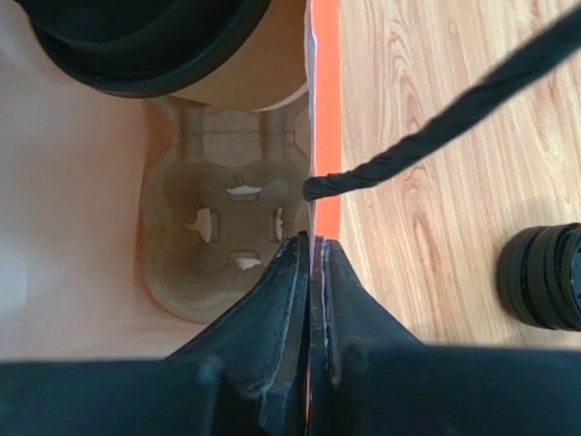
what depth is the point at (169, 413) at
Measure in centimetres. 3.4
I'd like the distance from the camera to the point at (542, 277). Measure in centimetres. 48.6
Depth reading at the point at (536, 288), in centimetres? 49.1
